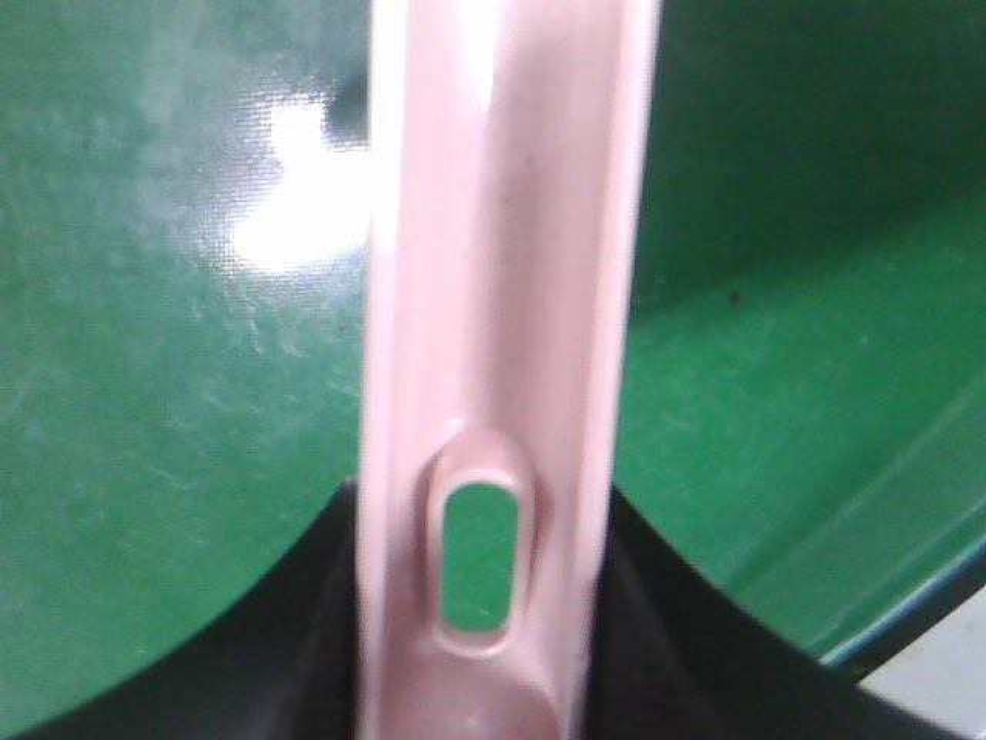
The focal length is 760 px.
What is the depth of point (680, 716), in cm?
6.0
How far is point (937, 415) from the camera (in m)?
0.180
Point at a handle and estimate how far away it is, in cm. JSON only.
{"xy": [512, 104], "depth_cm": 11.6}
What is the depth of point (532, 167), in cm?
11.7
